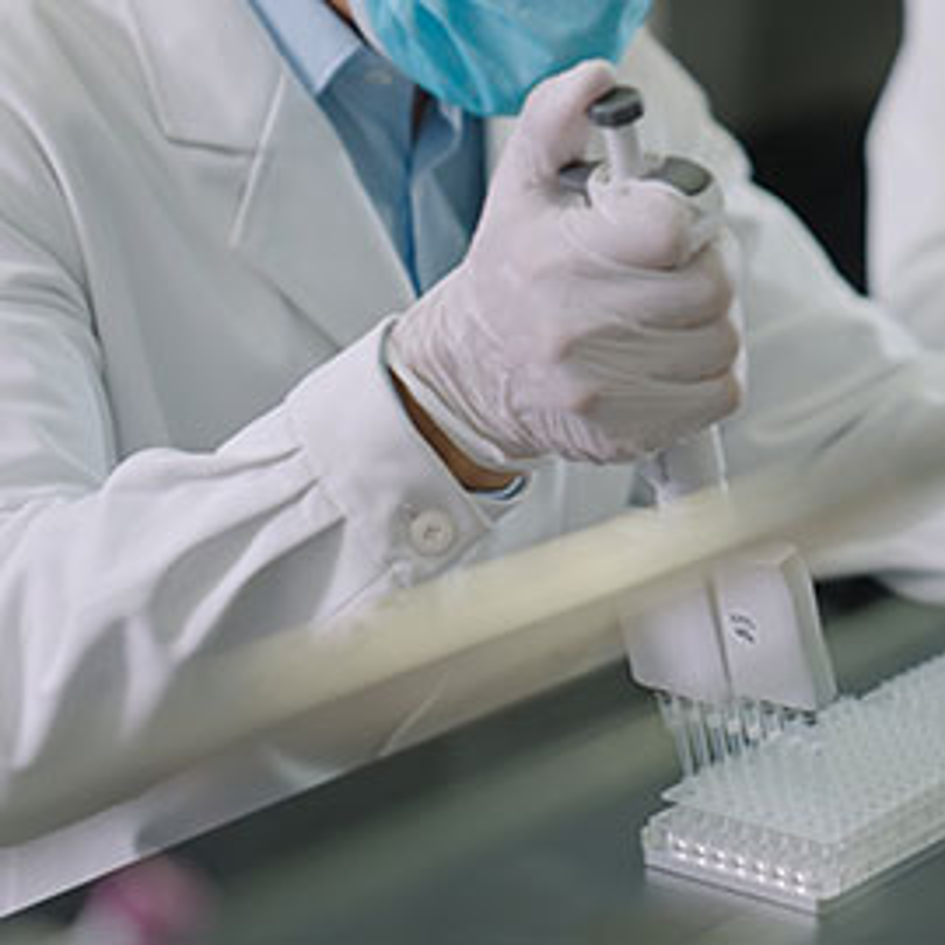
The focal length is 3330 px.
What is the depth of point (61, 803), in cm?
90.3
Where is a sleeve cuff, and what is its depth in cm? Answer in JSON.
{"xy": [383, 467], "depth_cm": 124.8}
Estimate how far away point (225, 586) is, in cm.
125.9
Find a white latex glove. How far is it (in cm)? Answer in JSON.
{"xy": [572, 309], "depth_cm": 123.0}
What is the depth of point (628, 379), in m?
1.246
